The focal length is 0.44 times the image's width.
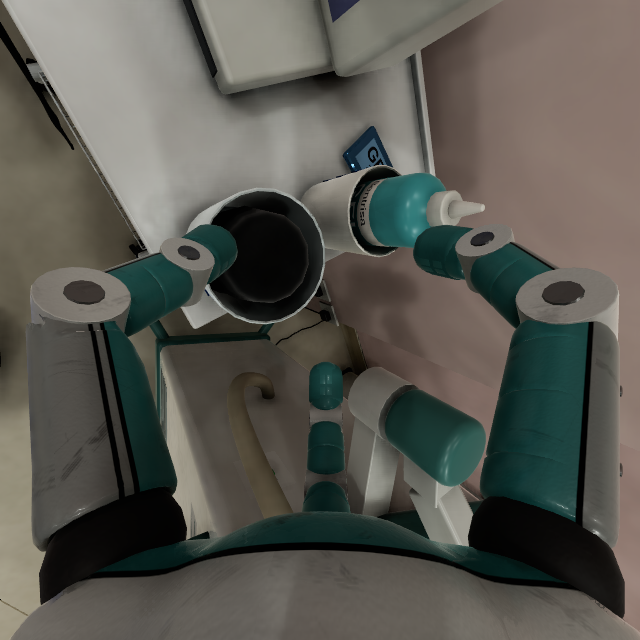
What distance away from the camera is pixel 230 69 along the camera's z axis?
221 mm

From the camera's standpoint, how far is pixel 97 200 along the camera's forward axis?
2.987 ft

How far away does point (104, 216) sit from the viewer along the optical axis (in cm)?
92.8

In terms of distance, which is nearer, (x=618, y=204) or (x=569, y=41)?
(x=569, y=41)

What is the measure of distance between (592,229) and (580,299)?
42.5cm

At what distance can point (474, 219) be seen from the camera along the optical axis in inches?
19.03

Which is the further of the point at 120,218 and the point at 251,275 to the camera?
the point at 120,218

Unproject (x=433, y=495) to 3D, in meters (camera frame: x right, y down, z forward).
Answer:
(0.115, 0.178, 0.307)

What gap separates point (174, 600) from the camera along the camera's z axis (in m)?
0.028

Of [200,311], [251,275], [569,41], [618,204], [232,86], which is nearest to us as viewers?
[251,275]

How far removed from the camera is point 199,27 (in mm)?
215

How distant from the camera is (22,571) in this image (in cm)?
104.6

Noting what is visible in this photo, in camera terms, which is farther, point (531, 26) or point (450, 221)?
point (531, 26)

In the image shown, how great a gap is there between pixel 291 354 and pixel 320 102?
1192 millimetres

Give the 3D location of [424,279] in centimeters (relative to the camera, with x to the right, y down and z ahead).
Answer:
(21.9, -8.5, 63.7)

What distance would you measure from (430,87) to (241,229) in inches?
17.02

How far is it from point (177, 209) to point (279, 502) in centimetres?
30.4

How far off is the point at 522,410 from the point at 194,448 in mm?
556

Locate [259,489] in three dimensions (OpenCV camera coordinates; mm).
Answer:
(-67, 189, 338)

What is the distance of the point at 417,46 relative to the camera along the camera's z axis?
243mm

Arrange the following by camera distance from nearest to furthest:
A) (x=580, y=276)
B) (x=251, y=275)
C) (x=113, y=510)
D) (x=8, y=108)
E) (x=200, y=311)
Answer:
(x=113, y=510), (x=580, y=276), (x=251, y=275), (x=200, y=311), (x=8, y=108)

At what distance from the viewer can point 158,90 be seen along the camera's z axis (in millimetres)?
225

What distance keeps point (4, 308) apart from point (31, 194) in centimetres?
33.0
